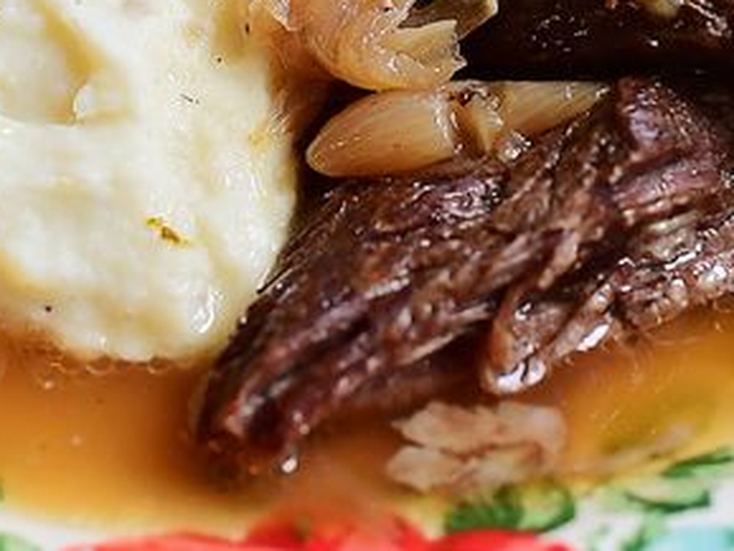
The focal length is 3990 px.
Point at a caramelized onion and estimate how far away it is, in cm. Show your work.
Location: (443, 128)
Opposite edges: (306, 158), (603, 90)
Size in the image = √((603 - 306)² + (158 - 90)²) = 305 px
Real size ≈ 4.0 cm
Distance from the camera = focal length × real size / size in the image = 3990 × 4.0 / 305 = 52.3 cm
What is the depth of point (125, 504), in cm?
48.7
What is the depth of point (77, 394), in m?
0.505
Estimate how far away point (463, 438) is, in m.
0.493
